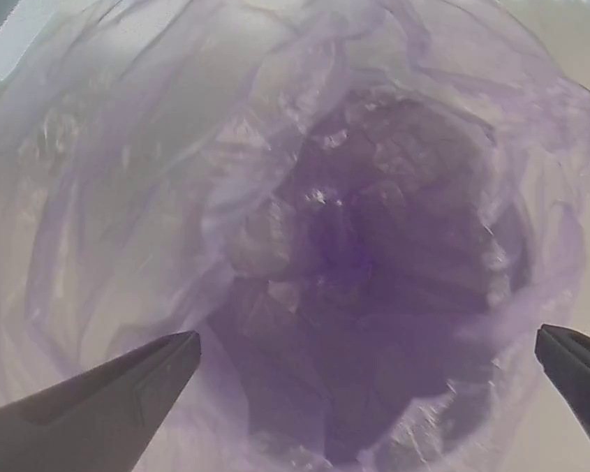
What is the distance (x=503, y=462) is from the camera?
46.7cm

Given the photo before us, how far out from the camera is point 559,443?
0.50 m

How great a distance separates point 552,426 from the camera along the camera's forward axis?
503 mm

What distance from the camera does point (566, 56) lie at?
25.59 inches

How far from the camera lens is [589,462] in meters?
0.52

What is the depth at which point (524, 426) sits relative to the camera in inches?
19.15

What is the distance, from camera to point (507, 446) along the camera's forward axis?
463mm
